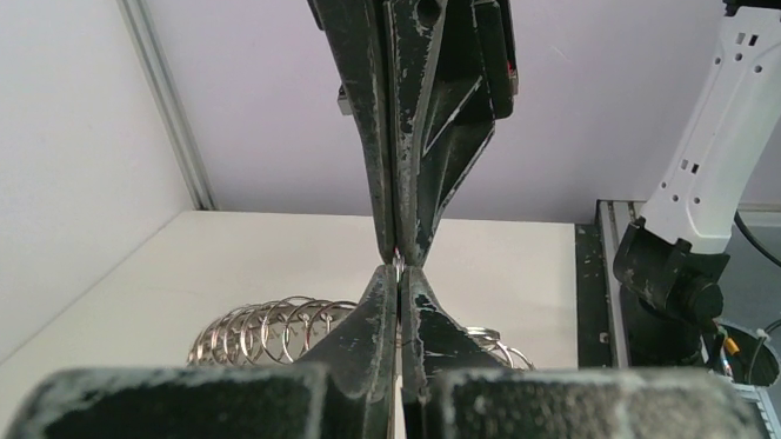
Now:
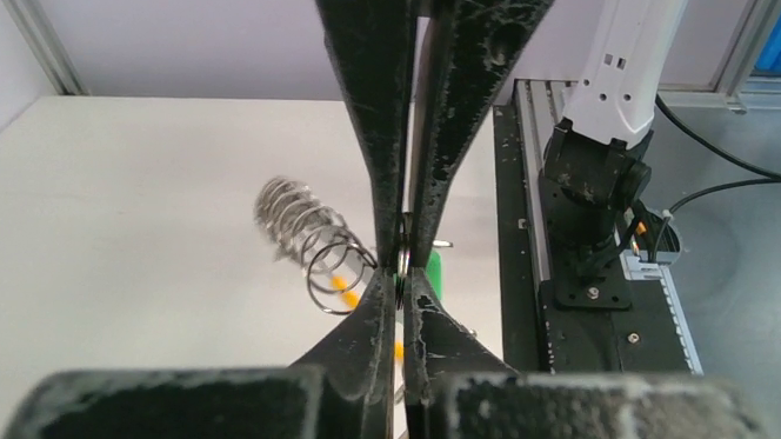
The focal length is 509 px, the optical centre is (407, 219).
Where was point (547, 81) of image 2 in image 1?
[630, 202]
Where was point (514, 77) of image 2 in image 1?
[597, 198]
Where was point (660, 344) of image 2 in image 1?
out of view
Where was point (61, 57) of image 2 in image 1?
[202, 178]
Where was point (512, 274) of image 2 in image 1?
hidden
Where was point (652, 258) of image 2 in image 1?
[747, 379]
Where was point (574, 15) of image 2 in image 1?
[653, 141]
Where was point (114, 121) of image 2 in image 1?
[236, 231]
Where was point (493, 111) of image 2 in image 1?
[575, 229]
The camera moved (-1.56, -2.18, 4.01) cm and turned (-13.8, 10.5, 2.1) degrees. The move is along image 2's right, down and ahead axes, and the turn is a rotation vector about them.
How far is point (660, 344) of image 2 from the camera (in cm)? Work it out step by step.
Same point in image 1: out of view, so can't triangulate
Depth ≈ 44.7 cm
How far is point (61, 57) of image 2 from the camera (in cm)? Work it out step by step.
Same point in image 1: (202, 178)
Lens distortion: small
Corrected for the turn = (202, 178) rotated by (13.8, -10.5, -2.1) degrees = (64, 49)
Parallax in y = 49 - 57 = -8 px, too small to triangulate
Depth ≈ 78.9 cm
